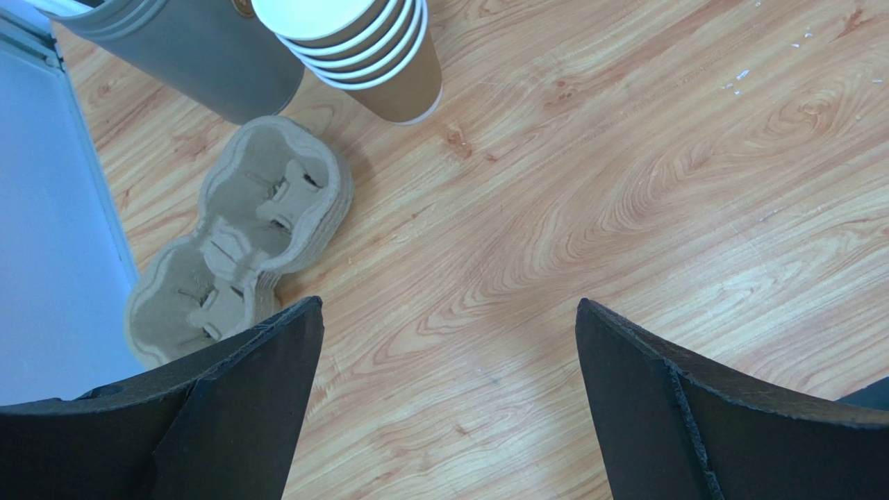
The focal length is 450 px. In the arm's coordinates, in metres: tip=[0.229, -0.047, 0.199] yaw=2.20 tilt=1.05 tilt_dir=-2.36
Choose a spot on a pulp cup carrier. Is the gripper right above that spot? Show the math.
Pulp cup carrier: at (239, 239)
Spot straight below the gripper: (519, 320)
Offset right in the image ≈ -0.194 m
Offset up in the image ≈ 0.057 m
Image right, in the arm's axes = (cos(yaw), sin(yaw)) = (cos(2.20), sin(2.20)) = (-0.589, 0.808)
Image up, in the arm's axes = (-sin(yaw), cos(yaw)) = (-0.808, -0.589)
Move = offset right * image right + offset up * image up = -0.194 * (-0.589, 0.808) + 0.057 * (-0.808, -0.589) = (0.068, -0.190) m
Goal = tip + move = (0.229, -0.047) + (0.068, -0.190) = (0.297, -0.237) m
Length of the move = sqrt(0.068^2 + (-0.190)^2) = 0.202 m
Lined up (within 0.02 m)? 0.202 >= 0.02, so no
